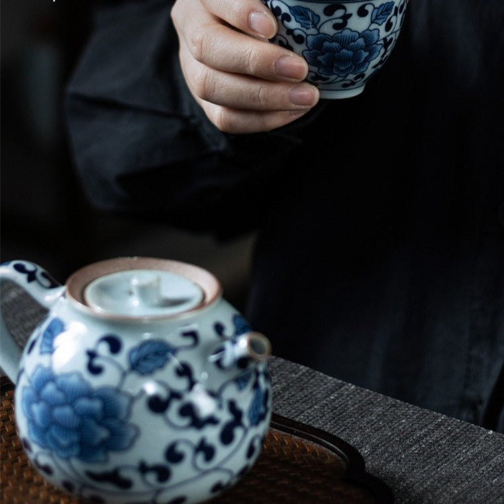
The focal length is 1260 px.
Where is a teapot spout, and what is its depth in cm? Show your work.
Position in the image: (242, 351)
Edge pixels: (210, 360), (270, 343)
Size in the image = √((270 − 210)² + (360 − 343)²) = 62 px
Actual size ≈ 2.5 cm
Depth = focal length × actual size ÷ size in the image = 1260 × 2.5 ÷ 62 = 50.8 cm
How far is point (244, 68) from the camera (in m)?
0.622
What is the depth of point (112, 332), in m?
0.505
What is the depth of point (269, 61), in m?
0.601
